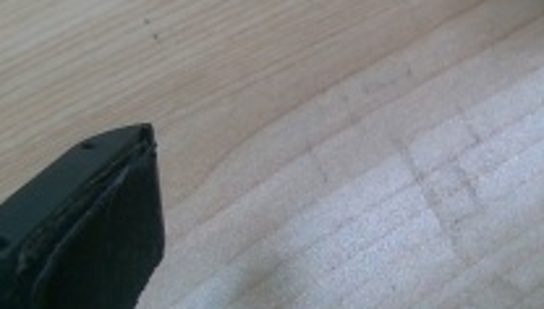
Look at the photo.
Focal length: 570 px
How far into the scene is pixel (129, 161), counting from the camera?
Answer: 3.4 inches.
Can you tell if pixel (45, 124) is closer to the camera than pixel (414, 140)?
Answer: No.
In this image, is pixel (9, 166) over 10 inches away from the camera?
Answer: No.
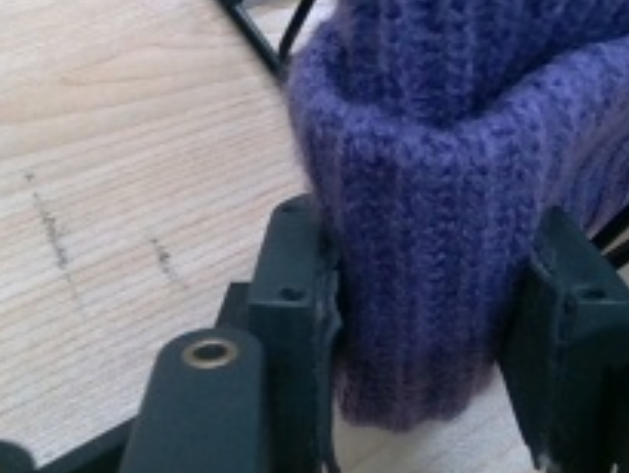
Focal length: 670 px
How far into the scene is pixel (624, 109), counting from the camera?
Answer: 3.1 inches.
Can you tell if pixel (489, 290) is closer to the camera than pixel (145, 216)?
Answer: Yes.
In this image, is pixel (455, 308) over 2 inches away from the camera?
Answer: Yes.
